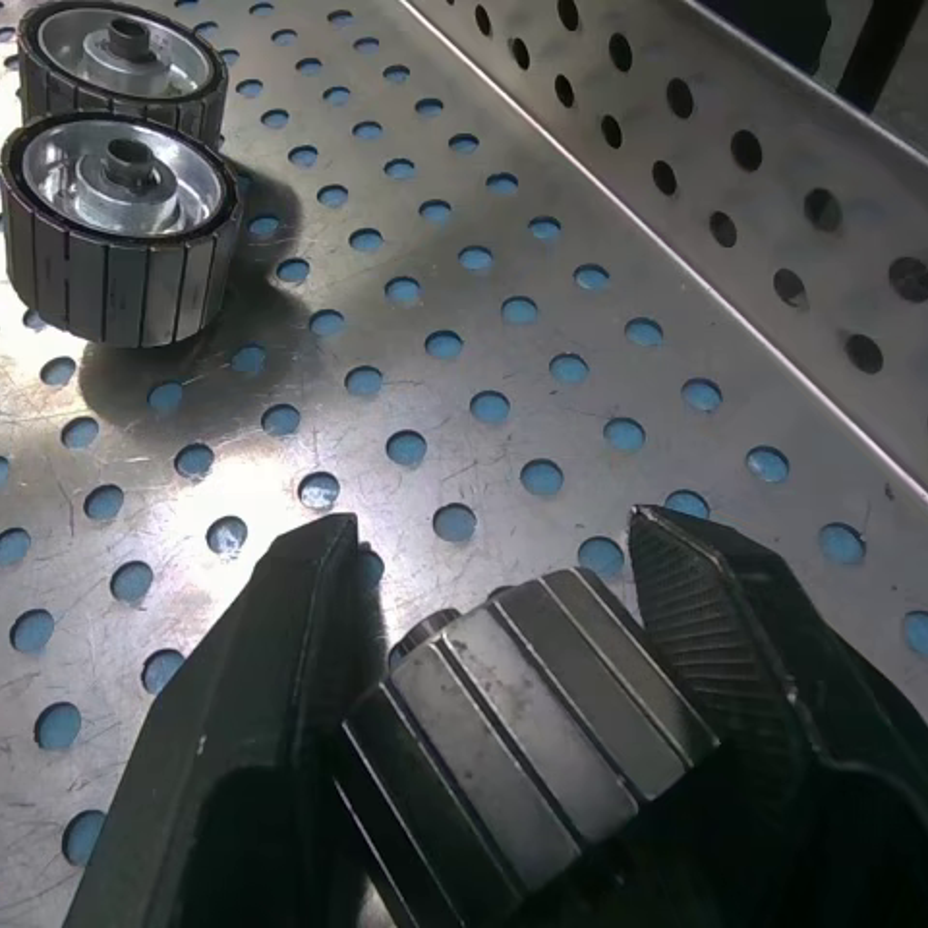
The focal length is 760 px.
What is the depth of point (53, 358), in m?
0.141
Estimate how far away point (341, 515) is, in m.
0.115
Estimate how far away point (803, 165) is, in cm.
11.9
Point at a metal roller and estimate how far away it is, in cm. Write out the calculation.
Pixel: (120, 207)
Endpoints: (6, 230), (236, 230)
Size in the image = 236 - 6 = 230 px
Real size ~ 3.6 cm
Depth = focal length * real size / size in the image = 760 * 3.6 / 230 = 11.9 cm
